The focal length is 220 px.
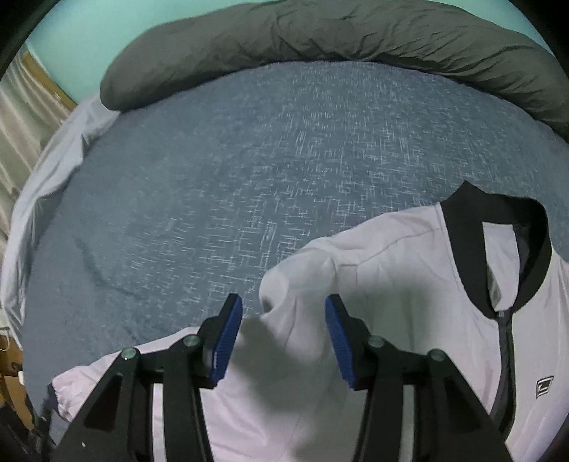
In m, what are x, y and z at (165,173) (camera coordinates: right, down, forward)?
(-0.210, -0.125, 0.338)

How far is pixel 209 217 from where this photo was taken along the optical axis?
0.273 metres

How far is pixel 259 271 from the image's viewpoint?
0.227 metres

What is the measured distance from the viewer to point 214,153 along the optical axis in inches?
12.55

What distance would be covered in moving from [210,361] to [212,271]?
0.180 meters

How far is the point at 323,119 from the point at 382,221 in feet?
0.689

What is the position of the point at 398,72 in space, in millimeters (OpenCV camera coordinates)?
(261, -380, 321)

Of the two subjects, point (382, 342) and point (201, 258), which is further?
point (201, 258)

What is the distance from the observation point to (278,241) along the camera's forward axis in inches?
9.30

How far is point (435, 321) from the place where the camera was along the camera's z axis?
0.464 feet

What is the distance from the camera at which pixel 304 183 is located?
0.848ft

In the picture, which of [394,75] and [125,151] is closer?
[394,75]

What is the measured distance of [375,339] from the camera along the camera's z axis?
7.6 centimetres

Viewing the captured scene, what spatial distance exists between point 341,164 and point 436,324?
21.2 cm

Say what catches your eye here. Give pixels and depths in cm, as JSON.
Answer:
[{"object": "bed", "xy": [248, 170], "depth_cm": 28.6}]

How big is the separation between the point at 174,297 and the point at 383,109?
1.371 ft

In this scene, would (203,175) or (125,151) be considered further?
(125,151)

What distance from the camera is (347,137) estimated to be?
10.73 inches
